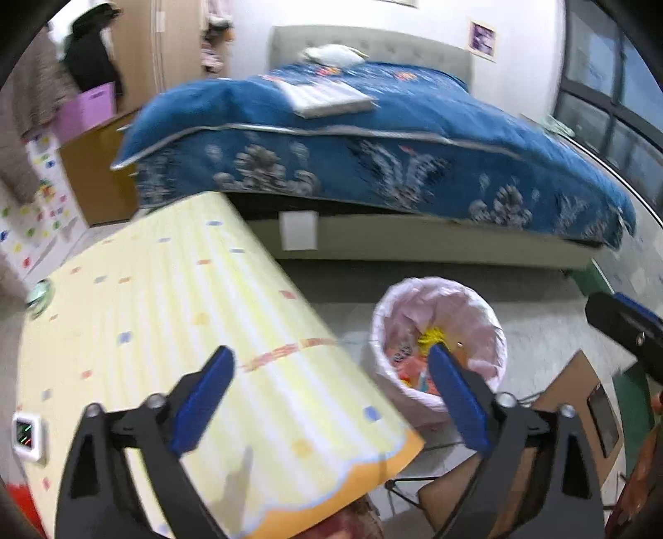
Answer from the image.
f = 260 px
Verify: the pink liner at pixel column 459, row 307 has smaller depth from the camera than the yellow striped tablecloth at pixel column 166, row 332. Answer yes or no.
No.
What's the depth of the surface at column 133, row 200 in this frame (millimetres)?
1072 mm.
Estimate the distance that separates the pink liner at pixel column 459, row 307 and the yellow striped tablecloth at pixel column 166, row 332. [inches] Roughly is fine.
Estimated: 20 in.
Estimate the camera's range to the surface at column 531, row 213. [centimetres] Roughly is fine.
It's roughly 53 cm from the lens.
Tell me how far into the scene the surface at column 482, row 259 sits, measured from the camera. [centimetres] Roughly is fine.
Its depth is about 72 cm.
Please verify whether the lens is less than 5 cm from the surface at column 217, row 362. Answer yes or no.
No.
